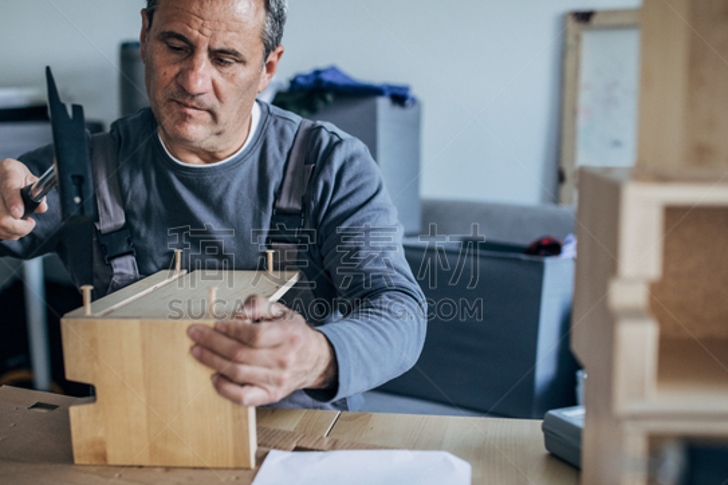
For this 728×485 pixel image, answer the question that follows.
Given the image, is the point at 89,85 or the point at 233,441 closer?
the point at 233,441

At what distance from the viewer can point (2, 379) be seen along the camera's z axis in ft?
8.99

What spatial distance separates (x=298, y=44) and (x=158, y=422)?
79.2 inches

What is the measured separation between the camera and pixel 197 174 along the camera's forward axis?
132 centimetres

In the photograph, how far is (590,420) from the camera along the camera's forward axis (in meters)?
0.70

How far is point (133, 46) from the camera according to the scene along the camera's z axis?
8.15ft

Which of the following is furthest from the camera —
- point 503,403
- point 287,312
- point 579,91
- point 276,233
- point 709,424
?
point 579,91

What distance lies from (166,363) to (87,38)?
92.4 inches

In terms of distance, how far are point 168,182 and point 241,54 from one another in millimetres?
275

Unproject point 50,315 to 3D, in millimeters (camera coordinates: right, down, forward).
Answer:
(-1124, 261, 2494)

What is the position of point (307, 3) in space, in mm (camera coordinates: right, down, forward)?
(-202, -843, 2558)

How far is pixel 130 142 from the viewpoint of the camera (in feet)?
4.46

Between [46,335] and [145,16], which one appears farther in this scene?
[46,335]

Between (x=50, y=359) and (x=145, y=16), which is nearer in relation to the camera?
(x=145, y=16)

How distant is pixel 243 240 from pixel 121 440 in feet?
1.89

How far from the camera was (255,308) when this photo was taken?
32.7 inches

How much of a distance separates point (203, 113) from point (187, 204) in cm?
17

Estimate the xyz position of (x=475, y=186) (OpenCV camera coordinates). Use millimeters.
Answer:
(390, -195, 2561)

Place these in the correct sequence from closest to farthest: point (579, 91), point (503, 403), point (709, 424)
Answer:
point (709, 424)
point (503, 403)
point (579, 91)

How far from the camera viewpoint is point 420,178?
102 inches

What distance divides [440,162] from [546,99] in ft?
1.33

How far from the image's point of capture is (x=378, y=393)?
2.04 metres

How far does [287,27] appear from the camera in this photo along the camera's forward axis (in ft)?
8.48
